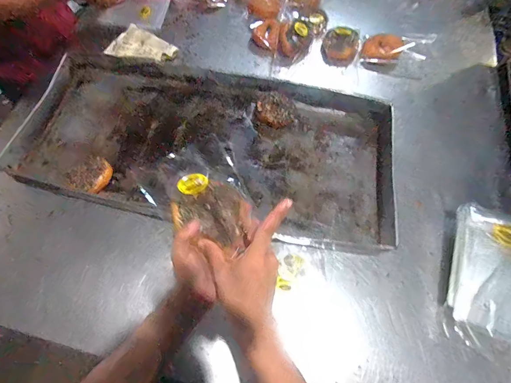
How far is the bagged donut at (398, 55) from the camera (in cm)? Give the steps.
Endpoints: (359, 53), (429, 56)
Real span ~ 19.0 cm
Apparent span = sqrt((429 - 359)**2 + (56 - 53)**2) = 70 px
Focal length ~ 300 px
Depth = focal length * real span / apparent span = 300 * 19.0 / 70 = 81.4 cm
